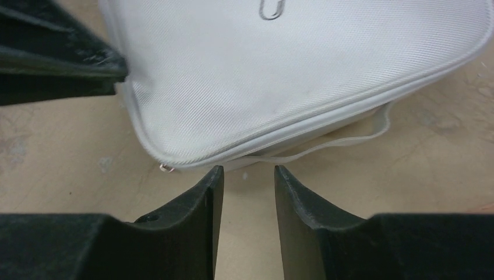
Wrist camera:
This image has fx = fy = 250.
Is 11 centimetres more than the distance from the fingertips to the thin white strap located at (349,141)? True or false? False.
